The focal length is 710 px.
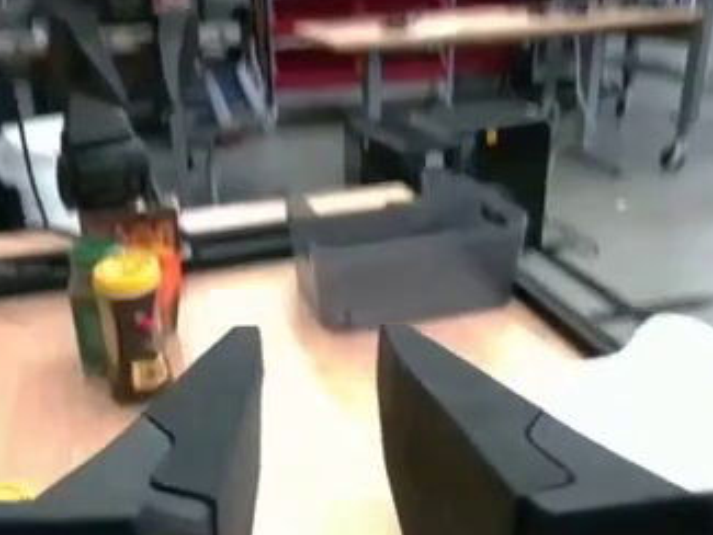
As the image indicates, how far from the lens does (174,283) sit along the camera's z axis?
0.600 m

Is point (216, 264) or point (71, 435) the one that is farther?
point (216, 264)

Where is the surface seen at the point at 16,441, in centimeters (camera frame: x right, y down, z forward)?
(-24.2, 12.5, 48.2)

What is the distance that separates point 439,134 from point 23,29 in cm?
215.5

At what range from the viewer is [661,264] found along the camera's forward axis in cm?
276.0

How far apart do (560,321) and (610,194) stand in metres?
3.049

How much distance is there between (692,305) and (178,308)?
2175 mm

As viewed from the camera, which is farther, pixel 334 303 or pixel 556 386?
pixel 334 303

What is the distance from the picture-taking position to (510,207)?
0.668 m

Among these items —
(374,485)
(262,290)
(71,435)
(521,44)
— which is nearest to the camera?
(374,485)

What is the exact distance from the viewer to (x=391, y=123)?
2.646m

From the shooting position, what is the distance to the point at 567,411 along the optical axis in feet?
1.562

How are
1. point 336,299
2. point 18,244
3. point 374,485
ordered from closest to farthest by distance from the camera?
1. point 374,485
2. point 336,299
3. point 18,244

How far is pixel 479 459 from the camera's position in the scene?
0.232 ft

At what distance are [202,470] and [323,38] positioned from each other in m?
3.238

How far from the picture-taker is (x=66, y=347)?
59.6cm

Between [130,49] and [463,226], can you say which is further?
[463,226]

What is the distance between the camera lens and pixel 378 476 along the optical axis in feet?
1.523

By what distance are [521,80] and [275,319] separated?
4.585 m

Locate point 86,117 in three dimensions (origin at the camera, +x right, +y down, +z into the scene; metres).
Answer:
(-0.245, -0.136, 0.613)

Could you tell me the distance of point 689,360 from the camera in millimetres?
477

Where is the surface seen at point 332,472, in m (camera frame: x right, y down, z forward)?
(-0.017, 0.131, 0.467)

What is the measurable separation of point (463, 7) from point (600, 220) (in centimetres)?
191.0
